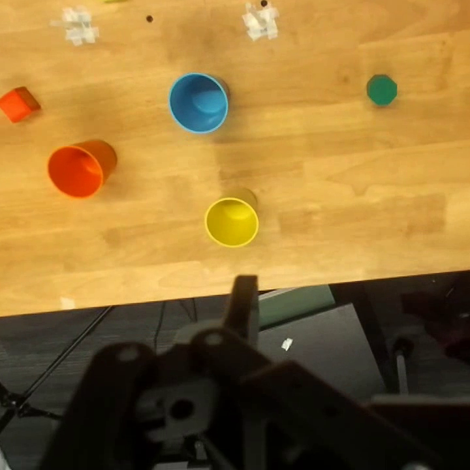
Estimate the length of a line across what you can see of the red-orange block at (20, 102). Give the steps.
Actual size ≈ 4.5 cm
Edges: (5, 114), (31, 95)
Size in pixels = √((31 - 5)² + (114 - 95)²) = 32 px
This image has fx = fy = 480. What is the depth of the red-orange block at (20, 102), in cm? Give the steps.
Depth = focal length · actual size / size in pixels = 480 · 4.5 / 32 = 67.5 cm
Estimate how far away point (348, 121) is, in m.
0.712
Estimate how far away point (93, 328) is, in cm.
162.1
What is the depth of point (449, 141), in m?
0.721
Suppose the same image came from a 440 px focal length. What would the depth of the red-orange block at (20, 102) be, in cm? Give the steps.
Depth = focal length · actual size / size in pixels = 440 · 4.5 / 32 = 61.9 cm
